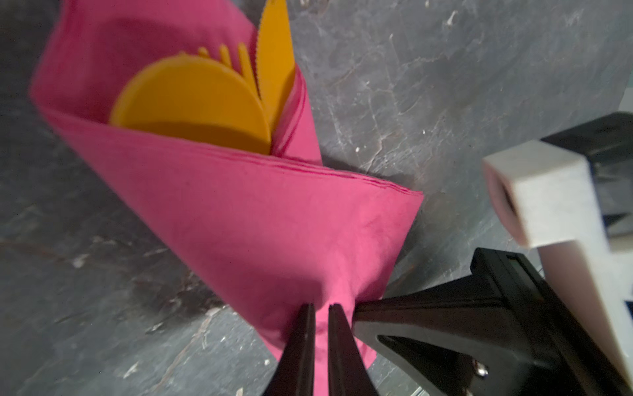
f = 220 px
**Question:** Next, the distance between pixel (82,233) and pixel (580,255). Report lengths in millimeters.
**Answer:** The actual distance between pixel (82,233) and pixel (580,255) is close to 162 mm.

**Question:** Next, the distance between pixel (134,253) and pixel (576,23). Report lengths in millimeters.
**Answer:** The actual distance between pixel (134,253) and pixel (576,23) is close to 329 mm.

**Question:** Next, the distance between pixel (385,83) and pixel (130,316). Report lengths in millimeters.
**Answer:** The actual distance between pixel (385,83) and pixel (130,316) is close to 139 mm.

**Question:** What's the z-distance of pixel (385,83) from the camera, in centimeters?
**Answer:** The camera sees pixel (385,83) at a depth of 10.7 cm.

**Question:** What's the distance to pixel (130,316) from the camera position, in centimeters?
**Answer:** From the lens, pixel (130,316) is about 8.1 cm away.

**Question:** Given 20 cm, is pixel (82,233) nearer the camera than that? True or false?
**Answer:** true

